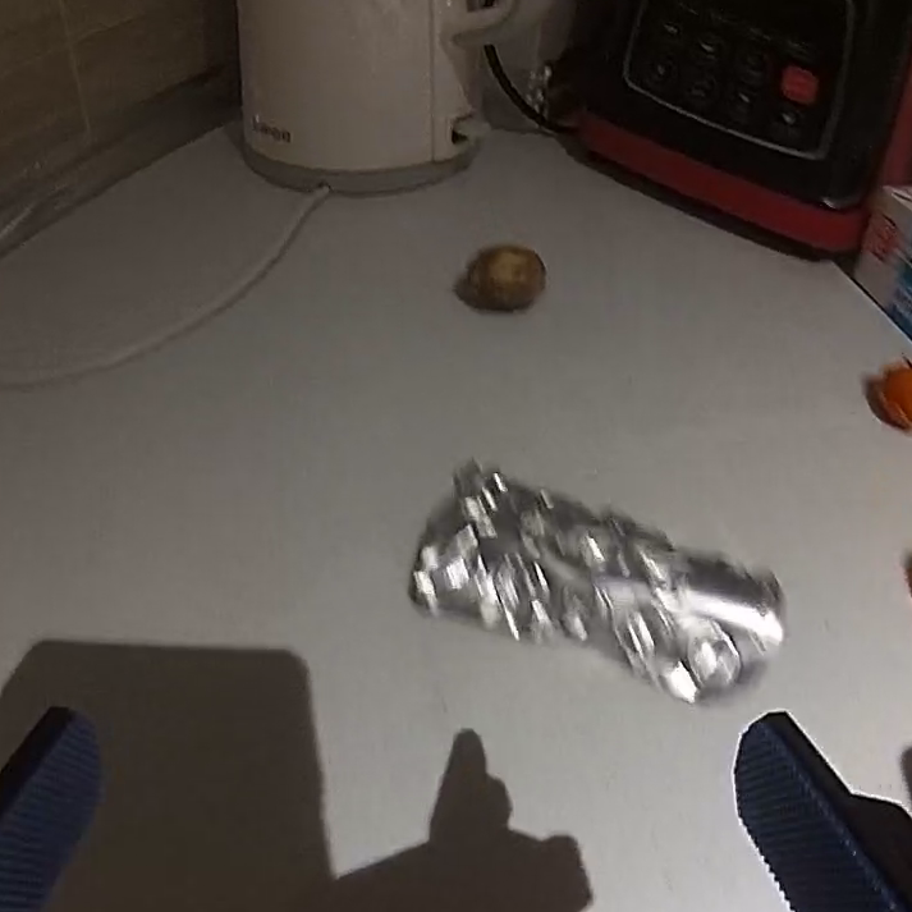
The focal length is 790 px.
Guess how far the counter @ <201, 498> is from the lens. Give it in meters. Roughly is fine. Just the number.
0.29

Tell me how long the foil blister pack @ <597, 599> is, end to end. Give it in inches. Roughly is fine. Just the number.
5

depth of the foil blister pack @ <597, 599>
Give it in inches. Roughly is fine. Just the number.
10

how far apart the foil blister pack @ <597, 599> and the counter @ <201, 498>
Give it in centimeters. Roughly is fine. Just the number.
15

